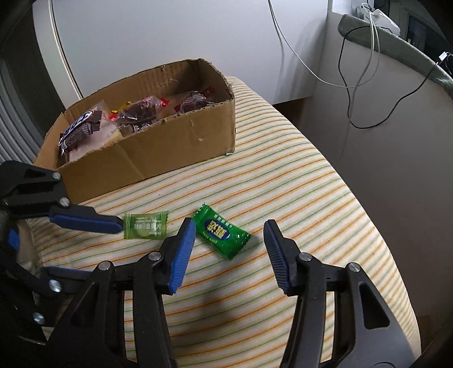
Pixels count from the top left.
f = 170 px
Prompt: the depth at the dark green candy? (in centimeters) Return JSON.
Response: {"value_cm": 12.9}

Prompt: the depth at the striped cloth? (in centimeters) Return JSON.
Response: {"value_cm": 16.2}

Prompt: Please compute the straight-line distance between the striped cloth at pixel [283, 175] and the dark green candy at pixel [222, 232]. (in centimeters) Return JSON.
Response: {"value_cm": 7.9}

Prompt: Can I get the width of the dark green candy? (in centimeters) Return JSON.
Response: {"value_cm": 2.3}

